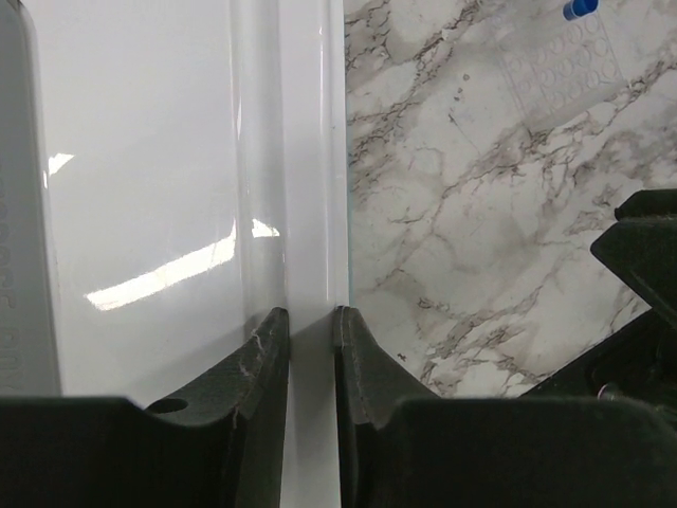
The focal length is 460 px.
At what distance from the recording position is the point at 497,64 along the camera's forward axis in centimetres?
37.4

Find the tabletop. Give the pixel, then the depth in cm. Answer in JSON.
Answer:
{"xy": [478, 245], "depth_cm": 38.3}

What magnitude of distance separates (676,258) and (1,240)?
0.195 metres

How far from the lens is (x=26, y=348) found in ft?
0.474

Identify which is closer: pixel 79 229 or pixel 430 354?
pixel 79 229

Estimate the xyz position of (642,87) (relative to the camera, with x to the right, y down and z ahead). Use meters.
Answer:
(0.279, -0.153, 0.418)

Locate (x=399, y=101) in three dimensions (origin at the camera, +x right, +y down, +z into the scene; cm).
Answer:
(4.7, -11.8, 35.3)

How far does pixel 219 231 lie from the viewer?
14.7cm

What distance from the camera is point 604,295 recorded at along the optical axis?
42.6cm

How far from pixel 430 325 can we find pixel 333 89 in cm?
27.4

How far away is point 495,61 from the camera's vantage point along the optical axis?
0.373 metres

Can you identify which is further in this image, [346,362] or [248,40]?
[248,40]

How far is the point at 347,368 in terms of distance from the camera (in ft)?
0.308

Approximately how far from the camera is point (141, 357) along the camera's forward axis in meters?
0.154

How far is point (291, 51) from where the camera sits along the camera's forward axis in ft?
0.435

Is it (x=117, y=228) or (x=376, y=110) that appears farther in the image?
(x=376, y=110)

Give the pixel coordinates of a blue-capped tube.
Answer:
(579,8)

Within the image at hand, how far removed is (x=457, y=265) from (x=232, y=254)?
10.46 inches

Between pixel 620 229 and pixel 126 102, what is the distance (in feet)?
0.489
